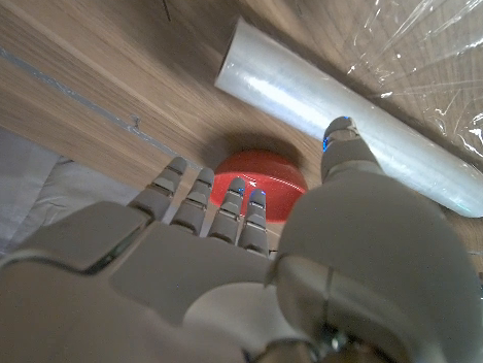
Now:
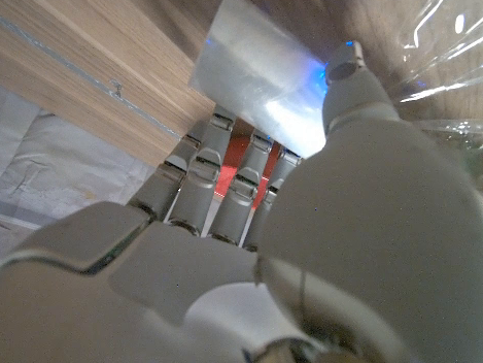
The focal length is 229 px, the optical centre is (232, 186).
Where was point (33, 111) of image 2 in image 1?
[53, 159]
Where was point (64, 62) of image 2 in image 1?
[90, 105]
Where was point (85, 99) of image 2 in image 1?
[104, 138]
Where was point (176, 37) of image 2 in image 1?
[189, 67]
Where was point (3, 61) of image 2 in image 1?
[35, 114]
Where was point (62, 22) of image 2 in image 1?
[94, 69]
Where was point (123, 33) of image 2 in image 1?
[145, 71]
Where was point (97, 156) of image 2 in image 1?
[110, 195]
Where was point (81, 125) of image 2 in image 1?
[97, 167]
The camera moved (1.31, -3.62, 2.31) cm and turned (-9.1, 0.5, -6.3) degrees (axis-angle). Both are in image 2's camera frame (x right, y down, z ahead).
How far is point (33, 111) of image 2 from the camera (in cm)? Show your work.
Match in image 1: (53, 159)
Lens distortion: small, but non-square pixels can throw off triangulation
Depth: about 43.9 cm
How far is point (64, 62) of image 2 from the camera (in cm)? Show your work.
Match in image 1: (90, 105)
Lens distortion: small, but non-square pixels can throw off triangulation
Depth: about 25.9 cm
